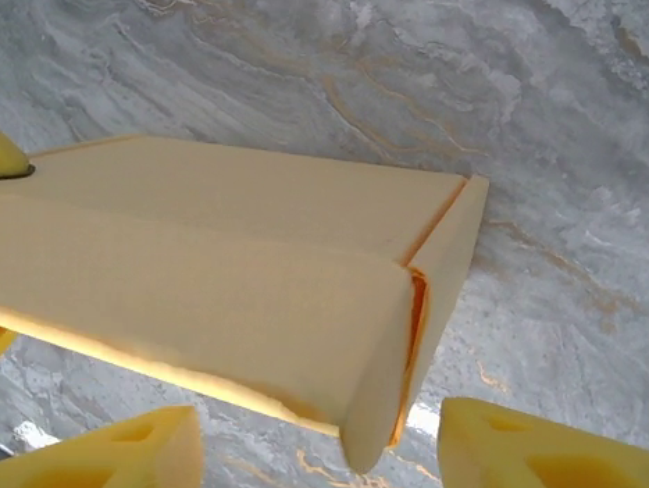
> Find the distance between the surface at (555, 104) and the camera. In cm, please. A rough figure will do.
19 cm.
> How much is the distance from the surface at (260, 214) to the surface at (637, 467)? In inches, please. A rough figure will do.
3 in.
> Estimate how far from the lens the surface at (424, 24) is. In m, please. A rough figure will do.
0.20 m.
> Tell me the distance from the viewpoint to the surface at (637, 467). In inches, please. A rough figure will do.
3 in.
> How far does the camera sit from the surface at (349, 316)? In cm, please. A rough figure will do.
10 cm.
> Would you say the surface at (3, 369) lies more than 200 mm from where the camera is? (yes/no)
Yes.
